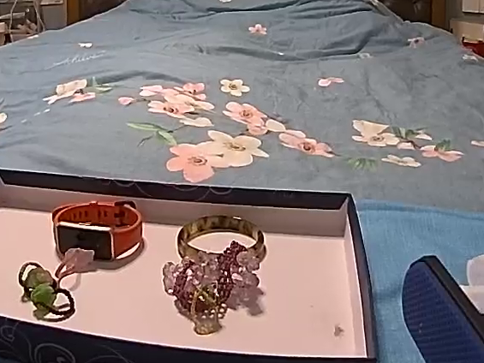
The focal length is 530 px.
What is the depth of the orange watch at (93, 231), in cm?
37.2
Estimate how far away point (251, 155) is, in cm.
68.9
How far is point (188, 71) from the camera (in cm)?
108.4
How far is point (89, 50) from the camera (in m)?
1.516
